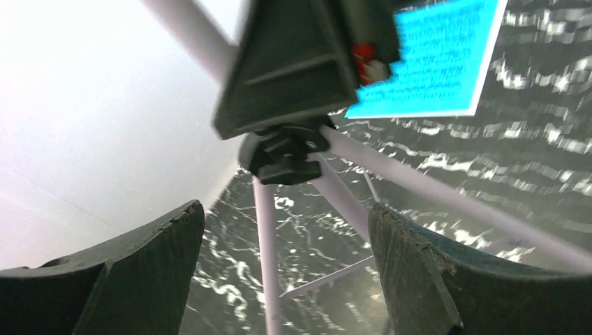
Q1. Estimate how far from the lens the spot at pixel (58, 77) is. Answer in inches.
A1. 18.4

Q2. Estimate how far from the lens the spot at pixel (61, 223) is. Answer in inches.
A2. 19.8

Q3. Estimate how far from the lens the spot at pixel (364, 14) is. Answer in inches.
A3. 4.6

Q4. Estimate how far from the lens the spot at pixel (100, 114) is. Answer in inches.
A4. 20.1

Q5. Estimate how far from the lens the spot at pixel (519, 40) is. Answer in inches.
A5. 17.8

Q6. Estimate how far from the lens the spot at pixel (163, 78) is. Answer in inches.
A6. 22.1

